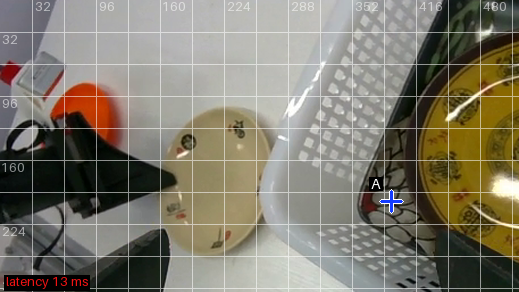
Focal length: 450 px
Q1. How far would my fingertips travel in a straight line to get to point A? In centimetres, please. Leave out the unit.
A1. 16.1

